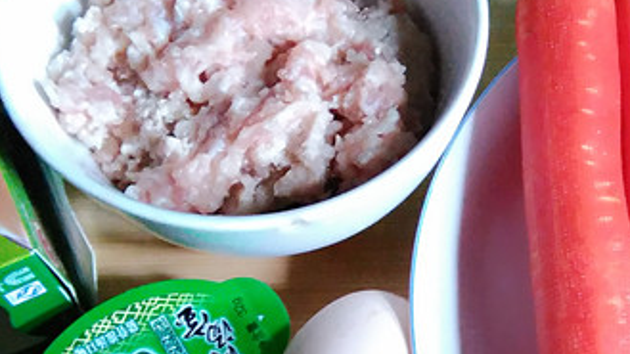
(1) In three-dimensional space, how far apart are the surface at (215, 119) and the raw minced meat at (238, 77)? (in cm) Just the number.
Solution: 1.3
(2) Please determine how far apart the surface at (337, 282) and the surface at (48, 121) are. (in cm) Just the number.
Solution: 9.1
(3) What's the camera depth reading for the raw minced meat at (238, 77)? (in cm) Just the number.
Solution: 29.4
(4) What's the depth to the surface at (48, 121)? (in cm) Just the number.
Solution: 28.4
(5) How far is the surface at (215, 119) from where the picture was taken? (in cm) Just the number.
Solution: 29.0
